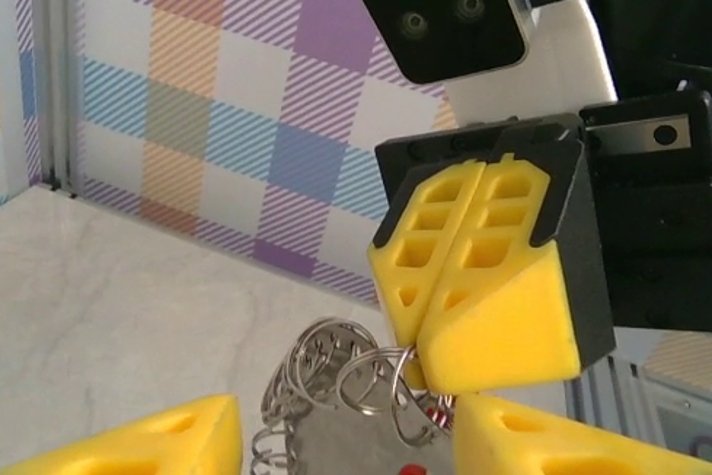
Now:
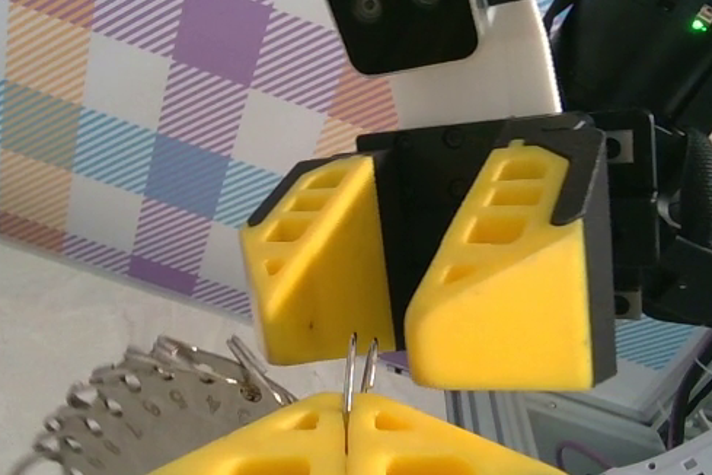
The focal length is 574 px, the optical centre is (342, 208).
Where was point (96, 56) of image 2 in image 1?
[225, 52]
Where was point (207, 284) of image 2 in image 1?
[325, 268]
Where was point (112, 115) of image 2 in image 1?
[239, 107]
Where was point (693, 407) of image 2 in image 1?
out of view
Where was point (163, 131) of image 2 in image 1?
[285, 120]
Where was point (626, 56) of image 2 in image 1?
moved
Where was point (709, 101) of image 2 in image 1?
moved
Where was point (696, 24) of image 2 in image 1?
moved
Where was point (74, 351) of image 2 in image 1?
[207, 322]
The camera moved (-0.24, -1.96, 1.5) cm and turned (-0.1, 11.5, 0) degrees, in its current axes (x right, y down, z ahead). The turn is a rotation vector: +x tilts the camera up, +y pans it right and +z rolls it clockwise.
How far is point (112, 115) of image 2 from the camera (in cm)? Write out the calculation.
In image 1: (239, 107)
Lens distortion: small
Without the rotation = (239, 107) rotated by (0.1, -11.5, 0) degrees = (114, 100)
Parallax in y = 100 - 115 = -15 px
Pixels from centre = 100 - 208 = -108 px
Depth = (focal length * move down - pixels from centre * move ahead) / parallax = (574 * (-1.96) - (-108) * 1.5) / (-15) = (-1125.04 - (-162)) / (-15) = -963.04 / (-15) = 64.2 cm
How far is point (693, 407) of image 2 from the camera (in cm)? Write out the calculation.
In image 1: out of view, so can't triangulate
Depth: about 72.4 cm
